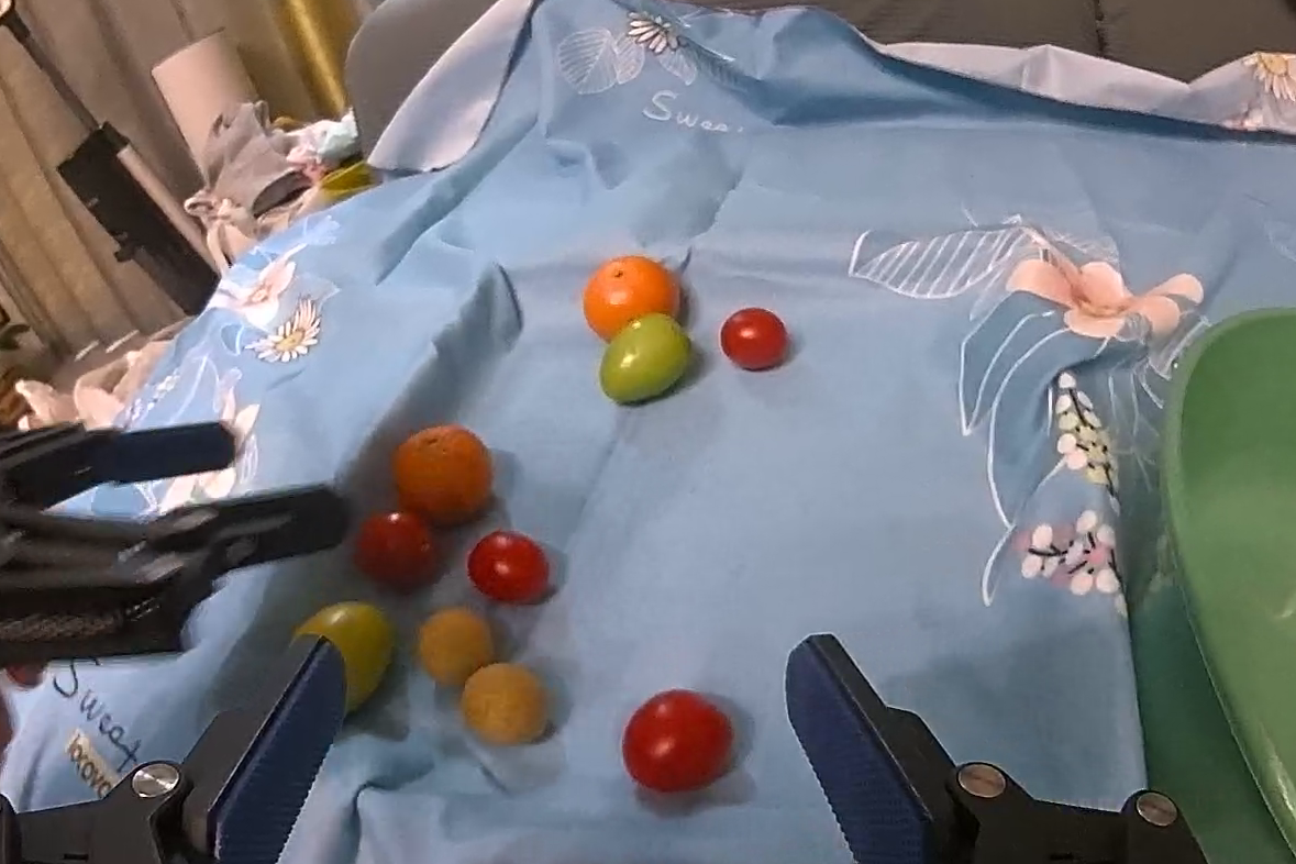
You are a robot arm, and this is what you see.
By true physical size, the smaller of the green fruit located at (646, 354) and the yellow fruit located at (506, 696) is the yellow fruit.
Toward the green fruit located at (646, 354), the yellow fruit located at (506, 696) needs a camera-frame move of 5 centimetres right, 11 centimetres up and 9 centimetres forward.
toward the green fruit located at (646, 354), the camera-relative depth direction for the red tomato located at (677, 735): farther
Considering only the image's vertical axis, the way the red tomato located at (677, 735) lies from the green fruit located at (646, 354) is down.
